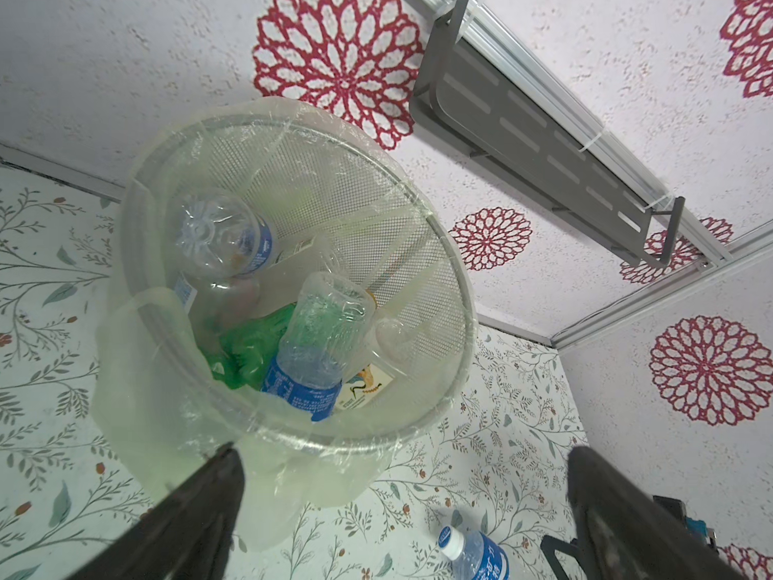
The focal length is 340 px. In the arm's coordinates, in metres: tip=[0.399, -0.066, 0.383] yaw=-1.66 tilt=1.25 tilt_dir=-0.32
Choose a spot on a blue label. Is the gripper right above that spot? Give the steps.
Blue label: at (314, 399)
Spot straight below the gripper: (196, 551)
Offset right in the image ≈ 0.023 m
Offset up in the image ≈ 0.078 m
Image right, in the arm's axes = (cos(yaw), sin(yaw)) = (cos(-1.66), sin(-1.66)) = (-0.089, -0.996)
Image up, in the arm's axes = (-sin(yaw), cos(yaw)) = (0.996, -0.089)
Move = offset right * image right + offset up * image up = 0.023 * (-0.089, -0.996) + 0.078 * (0.996, -0.089) = (0.076, -0.030) m
Goal = tip + move = (0.399, -0.066) + (0.076, -0.030) = (0.475, -0.096) m
Distance to move = sqrt(0.076^2 + (-0.030)^2) = 0.082 m
Lined up (within 0.02 m)? 0.082 >= 0.02, so no
